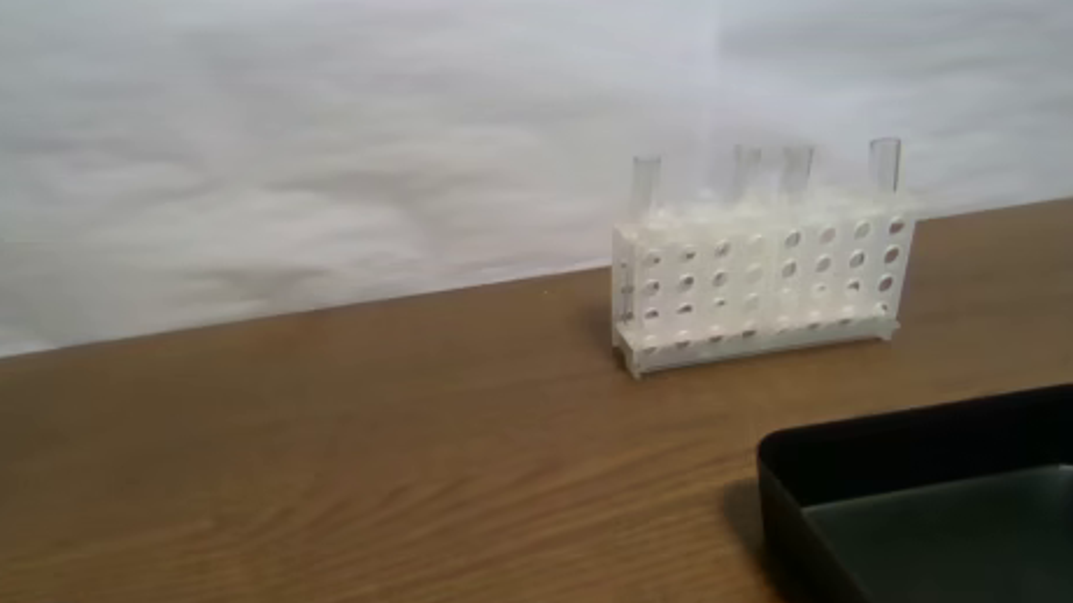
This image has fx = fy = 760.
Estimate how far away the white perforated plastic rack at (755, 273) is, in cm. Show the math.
True size ≈ 18.3 cm
Edge pixels: (613, 271), (911, 238)
Apparent size = √((911 - 613)² + (271 - 238)²) = 300 px
Depth = focal length · true size / apparent size = 760 · 18.3 / 300 = 46.4 cm
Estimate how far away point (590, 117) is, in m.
0.587
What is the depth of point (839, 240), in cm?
45.8
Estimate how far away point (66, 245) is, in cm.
58.7
